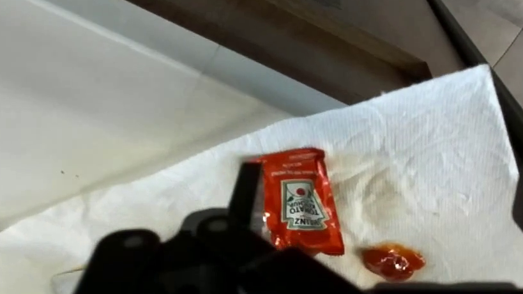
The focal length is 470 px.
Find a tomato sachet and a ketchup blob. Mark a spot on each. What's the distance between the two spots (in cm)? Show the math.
Tomato sachet: at (299, 201), depth ~ 23.6 cm
Ketchup blob: at (393, 261), depth ~ 26.3 cm
Difference in the image plane ~ 6.4 cm
Depth difference = 26.3 - 23.6 = 2.7 cm
Total distance = sqrt(difference in the image plane**2 + depth difference**2) = sqrt(6.4**2 + 2.7**2) = 6.9 cm
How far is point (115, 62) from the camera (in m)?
0.215
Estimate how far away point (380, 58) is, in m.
0.466
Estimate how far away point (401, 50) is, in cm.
46.2
